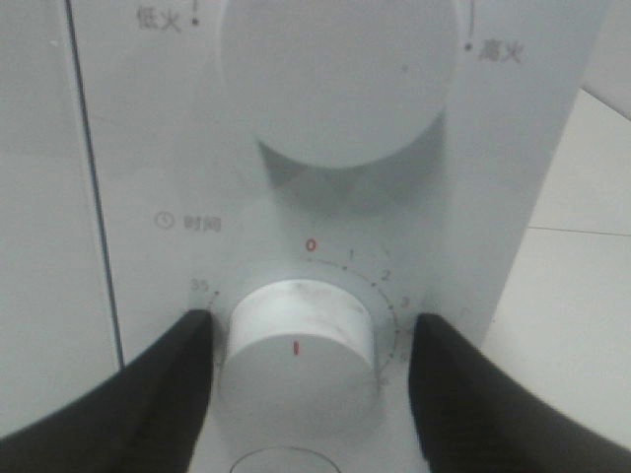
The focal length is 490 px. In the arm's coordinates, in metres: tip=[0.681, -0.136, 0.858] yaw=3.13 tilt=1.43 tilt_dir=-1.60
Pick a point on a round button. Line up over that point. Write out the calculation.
Round button: pixel (336, 83)
Spot straight below the gripper: (317, 346)
Offset right in the image ~ -0.006 m, ignoring height (the point only appears right of the landing spot because of the viewpoint)
Offset up in the image ~ -0.015 m, ignoring height (the point only appears above the landing spot because of the viewpoint)
Image right, in the arm's axes = (cos(yaw), sin(yaw)) = (cos(3.13), sin(3.13)) = (-1.000, 0.012)
Image up, in the arm's axes = (-sin(yaw), cos(yaw)) = (-0.012, -1.000)
Move = offset right * image right + offset up * image up = -0.006 * (-1.000, 0.012) + (-0.015) * (-0.012, -1.000) = (0.006, 0.015) m
Target = tip + move = (0.681, -0.136) + (0.006, 0.015) = (0.687, -0.121) m
Distance to move = sqrt(0.006**2 + 0.015**2) = 0.016 m
Already lined up (within 0.02 m)? 0.016 < 0.02, so yes
